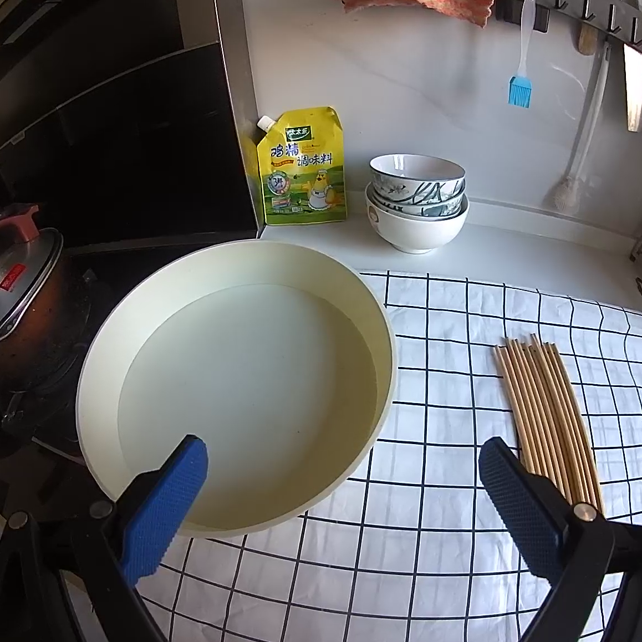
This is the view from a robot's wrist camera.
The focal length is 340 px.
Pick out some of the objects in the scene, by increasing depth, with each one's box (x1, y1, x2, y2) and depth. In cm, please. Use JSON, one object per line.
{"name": "blue silicone brush", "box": [118, 435, 208, 587], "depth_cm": 7.0}
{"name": "white patterned bowl", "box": [370, 154, 465, 206], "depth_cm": 33.6}
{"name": "white patterned bowl", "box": [367, 185, 465, 219], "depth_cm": 36.7}
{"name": "white patterned bowl", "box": [366, 185, 469, 254], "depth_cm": 39.0}
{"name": "yellow seasoning pouch", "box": [258, 107, 347, 225], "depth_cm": 43.6}

